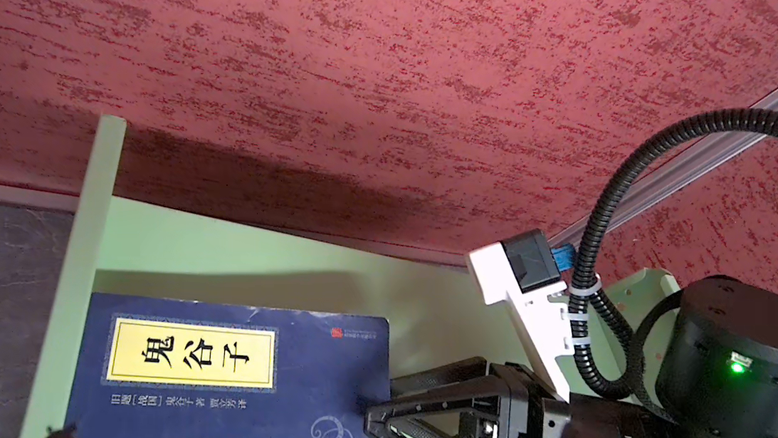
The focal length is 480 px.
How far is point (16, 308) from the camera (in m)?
0.505
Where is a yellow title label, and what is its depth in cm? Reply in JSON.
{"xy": [163, 352], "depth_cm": 26.7}
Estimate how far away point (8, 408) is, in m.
0.456
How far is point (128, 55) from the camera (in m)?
0.461
